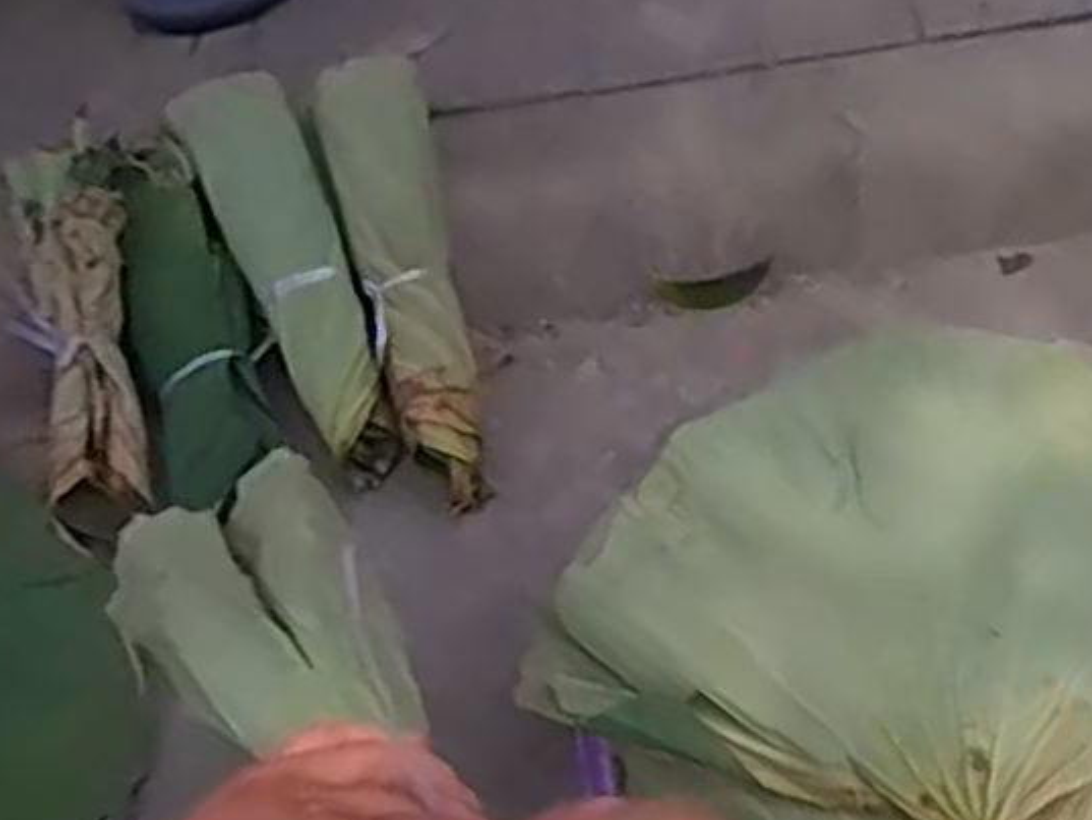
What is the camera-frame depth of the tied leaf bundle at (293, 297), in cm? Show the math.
Opposite edges: (211, 80), (396, 463)
Physical span across the line of sight ≈ 35.2 cm
Span in the image = √((396 − 211)² + (463 − 80)²) = 425 px
Focal length ≈ 1320 px
Depth = focal length × physical span ÷ span in the image = 1320 × 35.2 ÷ 425 = 109.3 cm
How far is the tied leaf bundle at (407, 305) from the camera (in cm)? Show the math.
Opposite edges: (355, 58), (474, 509)
Physical span across the line of sight ≈ 38.4 cm
Span in the image = √((474 − 355)² + (509 − 58)²) = 466 px
Depth = focal length × physical span ÷ span in the image = 1320 × 38.4 ÷ 466 = 108.8 cm
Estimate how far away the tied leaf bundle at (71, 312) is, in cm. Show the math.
Opposite edges: (55, 148), (106, 559)
Physical span across the line of sight ≈ 34.0 cm
Span in the image = √((106 − 55)² + (559 − 148)²) = 414 px
Depth = focal length × physical span ÷ span in the image = 1320 × 34.0 ÷ 414 = 108.4 cm
